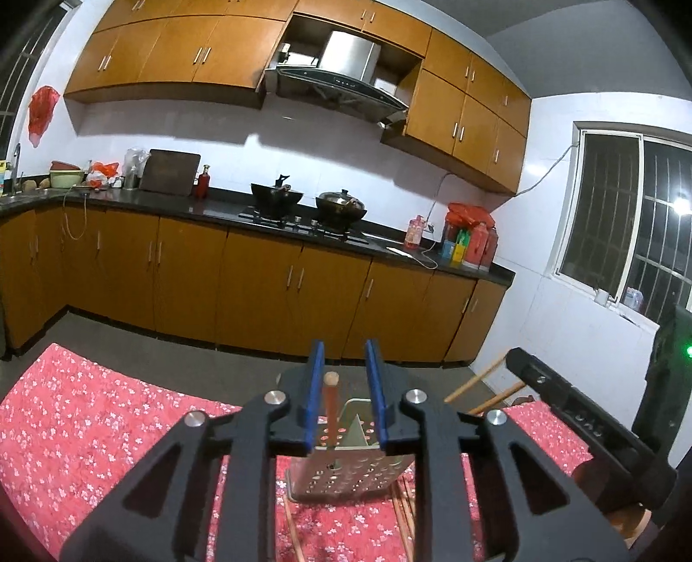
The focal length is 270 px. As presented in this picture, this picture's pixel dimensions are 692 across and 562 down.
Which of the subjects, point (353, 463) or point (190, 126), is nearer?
point (353, 463)

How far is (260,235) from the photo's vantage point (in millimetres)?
1216

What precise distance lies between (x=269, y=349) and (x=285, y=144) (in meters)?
1.319

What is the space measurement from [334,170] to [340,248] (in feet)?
2.351

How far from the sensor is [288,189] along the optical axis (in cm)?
132.9

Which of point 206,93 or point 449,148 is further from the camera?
point 449,148

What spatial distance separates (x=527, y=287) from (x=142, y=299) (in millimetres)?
2468

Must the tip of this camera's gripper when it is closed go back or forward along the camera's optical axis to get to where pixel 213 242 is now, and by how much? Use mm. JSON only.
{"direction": "forward", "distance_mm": 1031}

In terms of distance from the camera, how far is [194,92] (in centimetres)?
114.3

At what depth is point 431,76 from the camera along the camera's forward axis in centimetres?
129.3

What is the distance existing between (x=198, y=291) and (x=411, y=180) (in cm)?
164.7

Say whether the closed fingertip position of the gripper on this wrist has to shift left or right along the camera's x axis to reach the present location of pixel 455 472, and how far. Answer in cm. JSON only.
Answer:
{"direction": "right", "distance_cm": 2.8}

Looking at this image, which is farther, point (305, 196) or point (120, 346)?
point (305, 196)

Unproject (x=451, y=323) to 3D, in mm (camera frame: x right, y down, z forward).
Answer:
(731, 285, 1715)

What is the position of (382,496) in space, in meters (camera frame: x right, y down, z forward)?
(0.050, 0.290, 0.272)

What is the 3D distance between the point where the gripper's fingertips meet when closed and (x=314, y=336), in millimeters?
1390

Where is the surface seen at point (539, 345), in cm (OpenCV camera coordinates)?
(132.2, 43.2, 141.7)

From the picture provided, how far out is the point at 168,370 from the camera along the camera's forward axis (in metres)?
1.070

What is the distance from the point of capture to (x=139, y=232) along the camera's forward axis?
1.026 metres

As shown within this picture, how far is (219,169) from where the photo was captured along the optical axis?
5.005 ft

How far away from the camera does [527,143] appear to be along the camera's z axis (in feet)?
5.316

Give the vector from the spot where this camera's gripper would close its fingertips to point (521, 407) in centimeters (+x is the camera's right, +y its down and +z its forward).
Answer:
(47.6, 30.4, 41.0)

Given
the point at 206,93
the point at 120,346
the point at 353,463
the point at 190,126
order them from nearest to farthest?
the point at 353,463 → the point at 120,346 → the point at 206,93 → the point at 190,126

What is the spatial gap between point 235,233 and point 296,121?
3.144 feet

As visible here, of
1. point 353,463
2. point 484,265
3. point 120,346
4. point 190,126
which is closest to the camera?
point 353,463

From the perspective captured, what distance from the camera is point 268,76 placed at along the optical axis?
1.134m

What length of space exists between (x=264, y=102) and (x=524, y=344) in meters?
2.463
